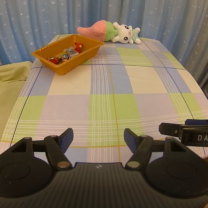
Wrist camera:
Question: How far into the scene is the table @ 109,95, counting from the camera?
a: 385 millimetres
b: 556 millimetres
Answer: a

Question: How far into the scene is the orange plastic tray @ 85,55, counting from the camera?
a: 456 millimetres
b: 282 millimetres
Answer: a

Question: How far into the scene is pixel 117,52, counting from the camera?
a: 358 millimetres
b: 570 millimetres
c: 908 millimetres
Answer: b

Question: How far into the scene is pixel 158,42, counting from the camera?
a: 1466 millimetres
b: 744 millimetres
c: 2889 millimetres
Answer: b

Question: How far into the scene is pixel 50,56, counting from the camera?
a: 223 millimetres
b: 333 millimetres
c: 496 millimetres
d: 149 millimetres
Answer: c

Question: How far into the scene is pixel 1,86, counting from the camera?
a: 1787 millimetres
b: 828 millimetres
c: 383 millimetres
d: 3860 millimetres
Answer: b

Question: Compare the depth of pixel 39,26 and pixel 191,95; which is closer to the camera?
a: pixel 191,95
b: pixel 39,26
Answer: a

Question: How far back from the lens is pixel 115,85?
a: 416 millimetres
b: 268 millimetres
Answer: a

